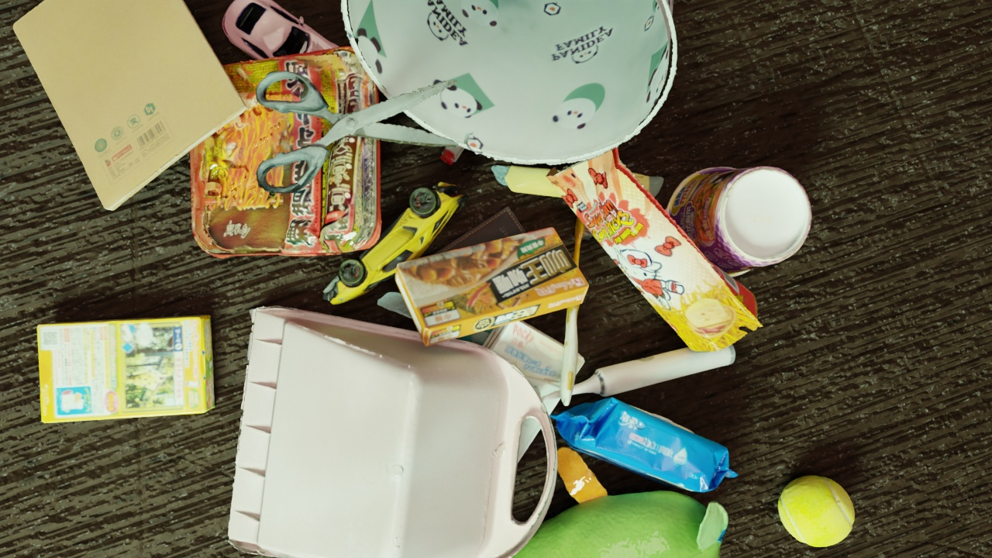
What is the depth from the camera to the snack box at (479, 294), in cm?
61.6
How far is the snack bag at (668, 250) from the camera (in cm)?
62.4
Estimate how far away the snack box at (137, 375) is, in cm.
63.2
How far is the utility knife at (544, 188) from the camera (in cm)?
67.6
